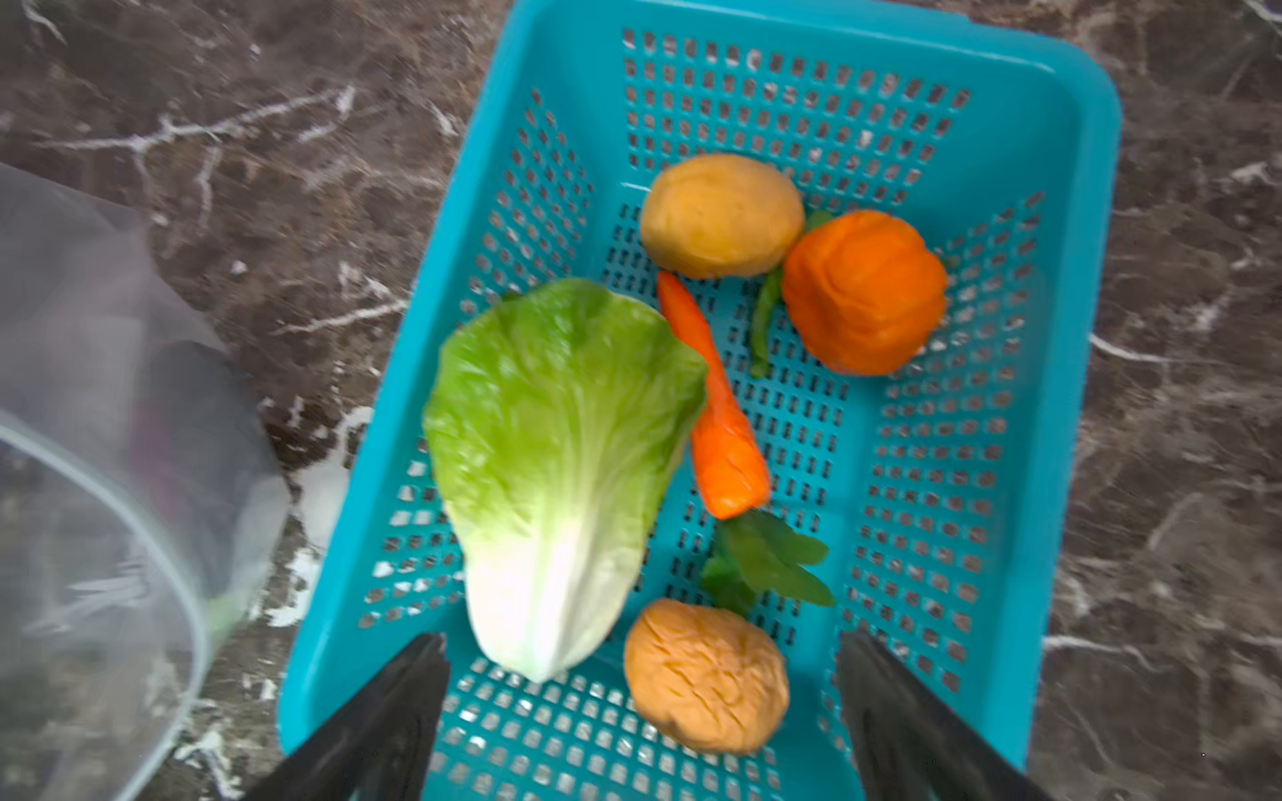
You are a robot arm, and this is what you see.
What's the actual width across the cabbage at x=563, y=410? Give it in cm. Approx. 10.7cm.
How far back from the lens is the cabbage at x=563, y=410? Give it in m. Approx. 0.179m.
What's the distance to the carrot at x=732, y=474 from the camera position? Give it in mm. Approx. 239mm.
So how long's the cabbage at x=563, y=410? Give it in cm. Approx. 15.3cm.
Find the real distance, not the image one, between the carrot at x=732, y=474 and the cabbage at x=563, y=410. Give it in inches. Approx. 4.1in.
